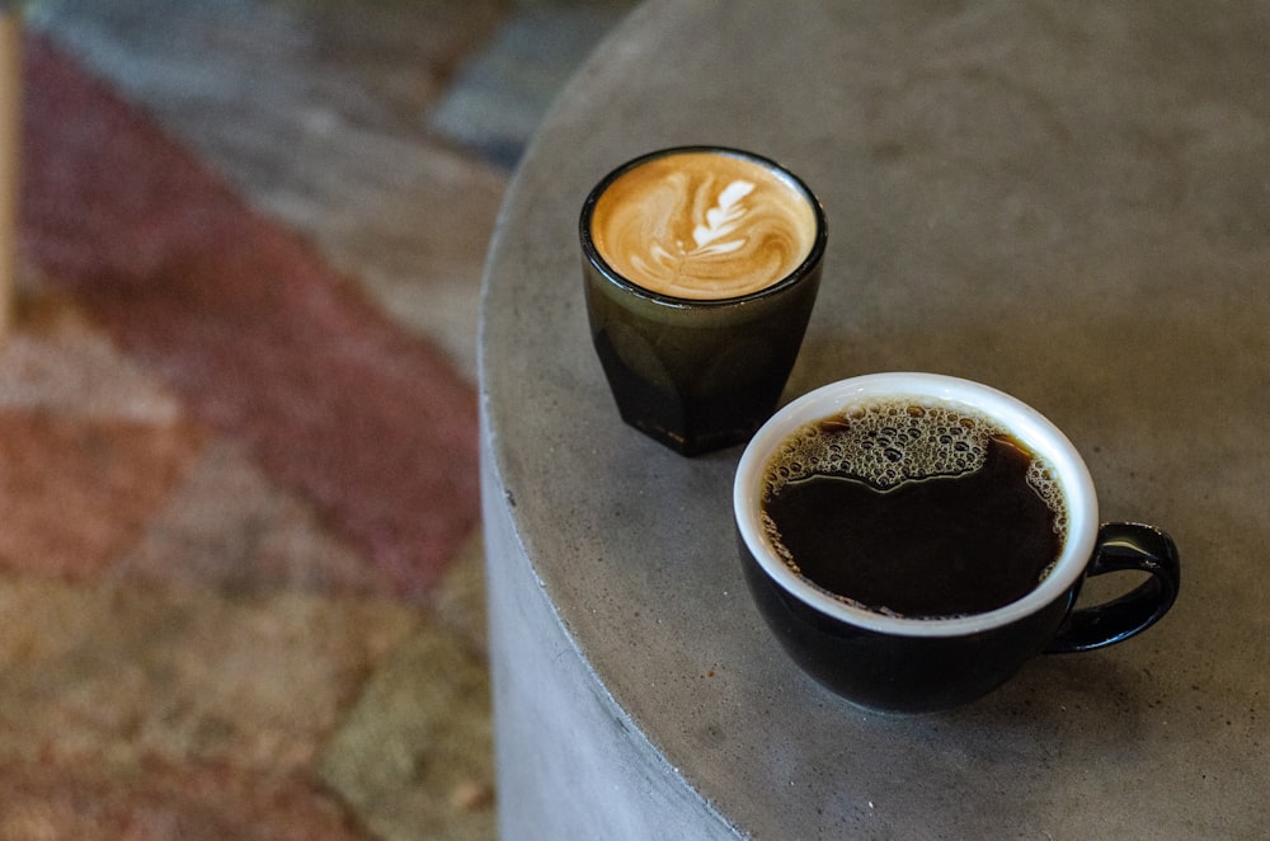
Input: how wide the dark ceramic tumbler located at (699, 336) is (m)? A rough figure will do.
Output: 0.07
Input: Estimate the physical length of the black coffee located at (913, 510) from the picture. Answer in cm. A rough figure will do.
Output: 9
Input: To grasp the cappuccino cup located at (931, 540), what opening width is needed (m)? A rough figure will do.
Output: 0.10
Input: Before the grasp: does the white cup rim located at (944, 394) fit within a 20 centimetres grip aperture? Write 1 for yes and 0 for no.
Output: 1
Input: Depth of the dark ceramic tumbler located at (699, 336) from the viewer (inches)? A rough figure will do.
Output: 23
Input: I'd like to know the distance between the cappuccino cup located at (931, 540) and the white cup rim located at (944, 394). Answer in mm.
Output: 52
